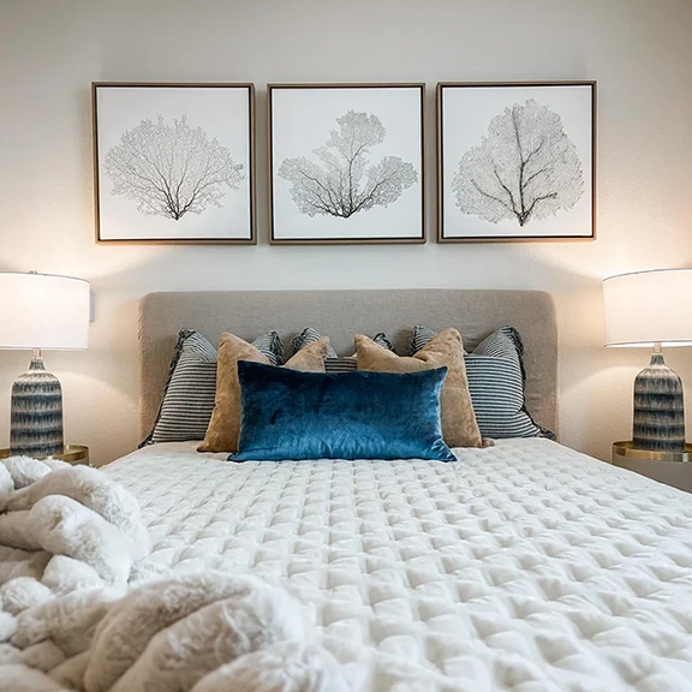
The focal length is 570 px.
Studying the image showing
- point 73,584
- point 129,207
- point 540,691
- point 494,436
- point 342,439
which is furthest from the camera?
point 129,207

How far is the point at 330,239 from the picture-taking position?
2.58m

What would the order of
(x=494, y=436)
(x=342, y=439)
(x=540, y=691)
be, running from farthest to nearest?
(x=494, y=436), (x=342, y=439), (x=540, y=691)

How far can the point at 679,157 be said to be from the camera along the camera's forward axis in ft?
8.64

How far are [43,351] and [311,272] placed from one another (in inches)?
49.0

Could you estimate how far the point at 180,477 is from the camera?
1498mm

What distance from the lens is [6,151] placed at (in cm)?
256

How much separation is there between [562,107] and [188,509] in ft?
7.83

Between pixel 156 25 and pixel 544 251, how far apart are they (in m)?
2.02

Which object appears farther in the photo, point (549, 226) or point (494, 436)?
point (549, 226)

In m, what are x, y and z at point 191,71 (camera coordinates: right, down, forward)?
(-0.69, -1.23, 2.58)

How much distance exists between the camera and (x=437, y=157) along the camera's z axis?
2598mm

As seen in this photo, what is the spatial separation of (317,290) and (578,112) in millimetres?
1419

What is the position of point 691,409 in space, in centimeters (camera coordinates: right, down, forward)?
(158, 29, 263)

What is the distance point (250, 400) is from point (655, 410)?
1570 mm

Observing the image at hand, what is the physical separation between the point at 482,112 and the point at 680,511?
202cm

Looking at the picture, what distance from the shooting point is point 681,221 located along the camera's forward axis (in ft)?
8.64

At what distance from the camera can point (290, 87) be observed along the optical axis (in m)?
2.55

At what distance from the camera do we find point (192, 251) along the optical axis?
102 inches

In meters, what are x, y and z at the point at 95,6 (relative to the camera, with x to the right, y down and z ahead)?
(-1.12, -1.52, 2.57)

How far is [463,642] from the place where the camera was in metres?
0.60

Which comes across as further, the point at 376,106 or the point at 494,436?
the point at 376,106
